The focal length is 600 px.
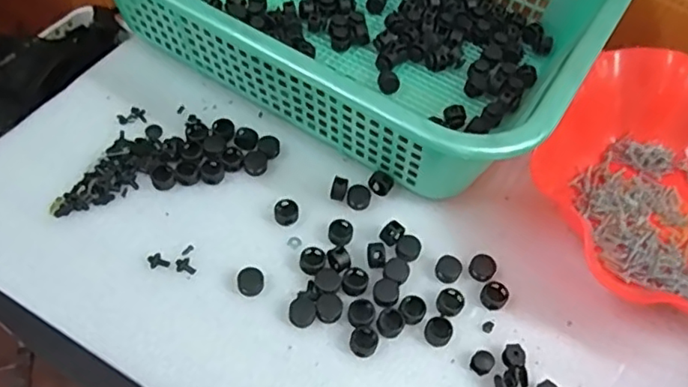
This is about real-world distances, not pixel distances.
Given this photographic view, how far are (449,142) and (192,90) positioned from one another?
0.24 m

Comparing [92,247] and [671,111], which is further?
[671,111]

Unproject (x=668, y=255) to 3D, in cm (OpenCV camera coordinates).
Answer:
(23.0, 4.4, 42.4)

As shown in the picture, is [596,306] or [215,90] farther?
[215,90]

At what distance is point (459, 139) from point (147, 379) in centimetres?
23.2

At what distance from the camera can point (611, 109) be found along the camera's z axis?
47.9 cm

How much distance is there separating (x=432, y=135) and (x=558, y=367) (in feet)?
0.56

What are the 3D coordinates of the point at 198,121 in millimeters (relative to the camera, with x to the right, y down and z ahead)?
(-114, -57, 469)

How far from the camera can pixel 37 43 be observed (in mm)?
894

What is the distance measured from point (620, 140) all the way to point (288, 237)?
0.28 metres

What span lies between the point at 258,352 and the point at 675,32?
0.46m

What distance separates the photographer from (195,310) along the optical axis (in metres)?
0.38

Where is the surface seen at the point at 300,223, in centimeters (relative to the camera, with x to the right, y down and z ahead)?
(-3.1, 2.2, 42.3)

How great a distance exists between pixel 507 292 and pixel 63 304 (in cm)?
28.9

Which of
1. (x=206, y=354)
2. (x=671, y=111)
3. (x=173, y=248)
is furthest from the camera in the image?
(x=671, y=111)

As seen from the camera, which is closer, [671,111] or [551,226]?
[551,226]

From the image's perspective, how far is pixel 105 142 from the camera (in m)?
0.45

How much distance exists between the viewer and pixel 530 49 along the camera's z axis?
1.772 ft

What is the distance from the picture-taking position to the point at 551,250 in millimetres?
423

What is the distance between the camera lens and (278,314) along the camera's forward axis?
15.14 inches

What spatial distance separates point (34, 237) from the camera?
1.327ft

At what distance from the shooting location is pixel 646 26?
1.789ft

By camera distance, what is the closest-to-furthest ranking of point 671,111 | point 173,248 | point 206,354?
point 206,354 < point 173,248 < point 671,111
